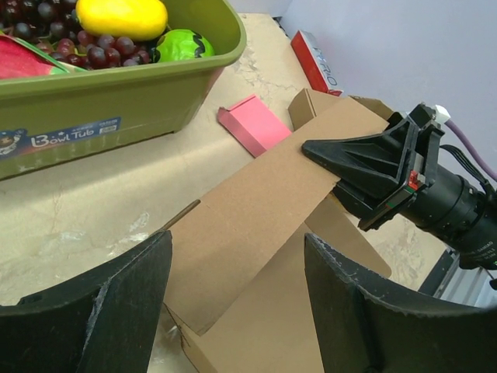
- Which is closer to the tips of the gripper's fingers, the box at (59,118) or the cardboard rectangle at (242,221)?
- The cardboard rectangle
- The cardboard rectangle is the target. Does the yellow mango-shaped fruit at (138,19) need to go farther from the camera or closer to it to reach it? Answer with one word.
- Closer
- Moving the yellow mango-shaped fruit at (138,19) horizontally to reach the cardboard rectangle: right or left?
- Right
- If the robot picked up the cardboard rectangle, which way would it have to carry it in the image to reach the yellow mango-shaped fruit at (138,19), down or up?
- Up
